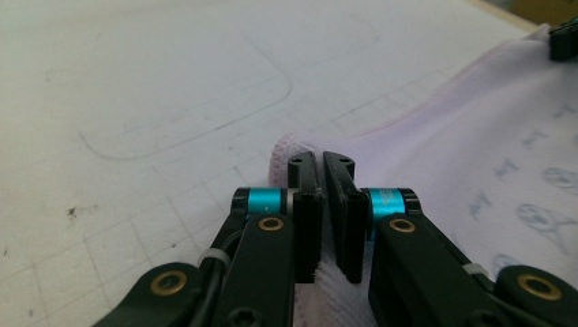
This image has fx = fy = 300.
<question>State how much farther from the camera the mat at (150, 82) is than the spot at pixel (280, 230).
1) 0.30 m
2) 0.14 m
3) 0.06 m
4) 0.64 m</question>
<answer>2)</answer>
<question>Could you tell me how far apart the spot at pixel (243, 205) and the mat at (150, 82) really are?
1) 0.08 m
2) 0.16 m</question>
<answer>2)</answer>
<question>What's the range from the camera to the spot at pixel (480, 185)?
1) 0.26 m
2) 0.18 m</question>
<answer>2)</answer>
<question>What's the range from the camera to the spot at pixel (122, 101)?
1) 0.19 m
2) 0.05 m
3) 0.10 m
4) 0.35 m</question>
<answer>1)</answer>
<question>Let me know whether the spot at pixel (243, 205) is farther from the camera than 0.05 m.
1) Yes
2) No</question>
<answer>1)</answer>
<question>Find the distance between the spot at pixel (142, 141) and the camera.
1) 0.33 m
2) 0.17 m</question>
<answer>2)</answer>
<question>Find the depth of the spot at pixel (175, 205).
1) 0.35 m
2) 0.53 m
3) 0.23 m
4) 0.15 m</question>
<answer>4)</answer>
